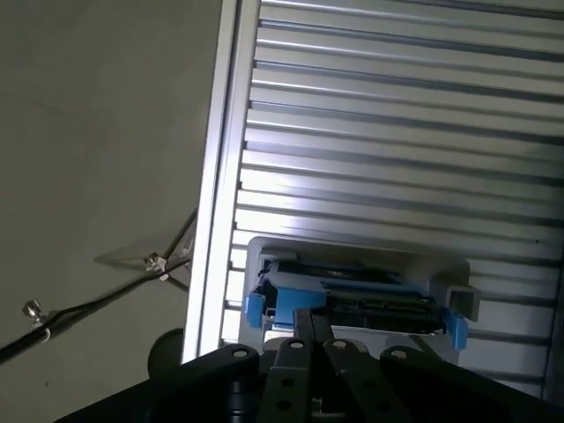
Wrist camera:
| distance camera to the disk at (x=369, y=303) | 19cm |
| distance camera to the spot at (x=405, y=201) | 34cm |
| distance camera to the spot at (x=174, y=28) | 117cm |
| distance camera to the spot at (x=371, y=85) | 34cm |
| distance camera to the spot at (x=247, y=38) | 34cm |
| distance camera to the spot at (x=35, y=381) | 118cm |
